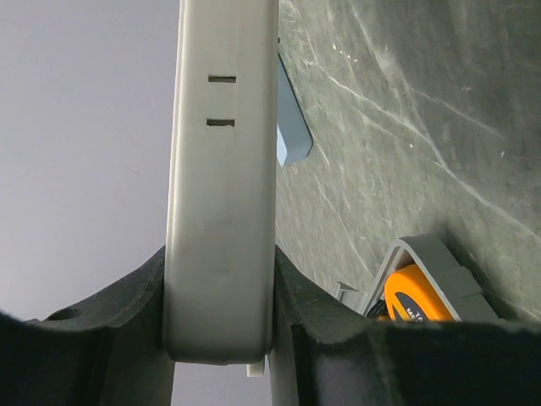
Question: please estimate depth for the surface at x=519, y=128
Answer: roughly 5.3 inches

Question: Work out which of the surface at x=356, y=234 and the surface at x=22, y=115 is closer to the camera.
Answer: the surface at x=356, y=234

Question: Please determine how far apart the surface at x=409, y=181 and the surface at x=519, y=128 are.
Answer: roughly 3.1 inches

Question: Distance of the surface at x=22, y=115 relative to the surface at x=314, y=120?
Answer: roughly 18.4 inches

